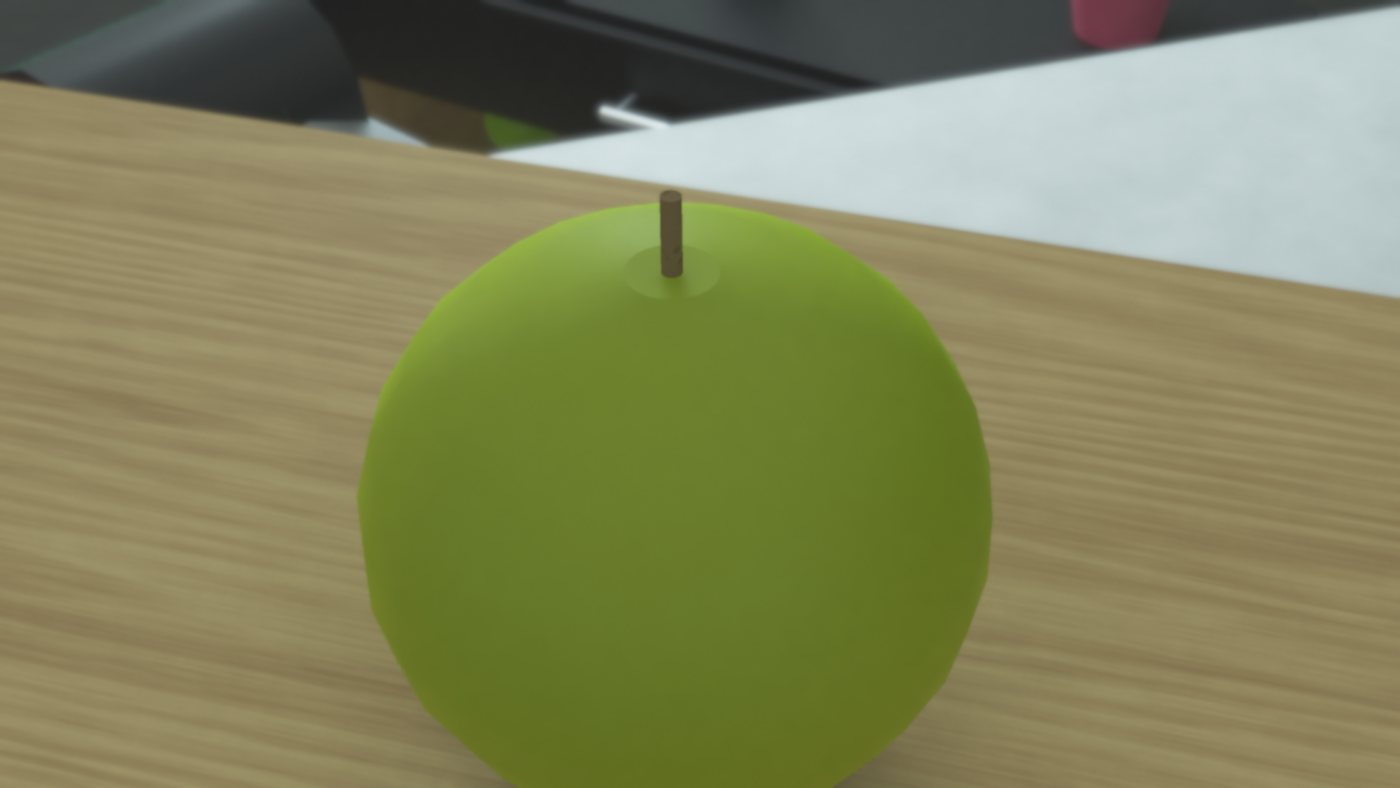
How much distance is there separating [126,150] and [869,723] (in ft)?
0.692

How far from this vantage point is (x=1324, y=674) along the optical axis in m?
0.329

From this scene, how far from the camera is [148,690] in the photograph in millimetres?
328

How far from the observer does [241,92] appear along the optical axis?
2.639 feet

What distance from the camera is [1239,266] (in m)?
1.219

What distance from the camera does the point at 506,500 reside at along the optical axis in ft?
0.882

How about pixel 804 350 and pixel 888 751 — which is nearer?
pixel 804 350

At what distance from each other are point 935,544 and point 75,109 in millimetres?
228

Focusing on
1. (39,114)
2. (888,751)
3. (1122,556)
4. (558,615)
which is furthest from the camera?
(39,114)

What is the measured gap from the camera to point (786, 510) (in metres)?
0.266

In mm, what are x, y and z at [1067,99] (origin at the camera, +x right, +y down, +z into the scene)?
(199, -160, 1346)

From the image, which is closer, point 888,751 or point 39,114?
point 888,751

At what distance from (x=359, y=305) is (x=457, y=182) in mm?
38

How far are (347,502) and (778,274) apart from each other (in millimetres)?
101

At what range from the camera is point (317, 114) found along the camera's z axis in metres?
0.821

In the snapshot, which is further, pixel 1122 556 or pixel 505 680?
pixel 1122 556

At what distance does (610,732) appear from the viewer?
0.894ft

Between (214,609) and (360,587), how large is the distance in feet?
0.066

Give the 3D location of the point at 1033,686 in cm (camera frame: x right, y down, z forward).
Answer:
(4.4, 3.9, 32.8)

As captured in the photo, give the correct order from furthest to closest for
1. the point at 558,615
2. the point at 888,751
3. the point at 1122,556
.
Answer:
the point at 1122,556 > the point at 888,751 > the point at 558,615

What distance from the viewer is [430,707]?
292 millimetres

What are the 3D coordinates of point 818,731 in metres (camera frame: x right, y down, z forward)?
(0.013, 0.038, 0.277)

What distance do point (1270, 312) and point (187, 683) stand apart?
0.179m
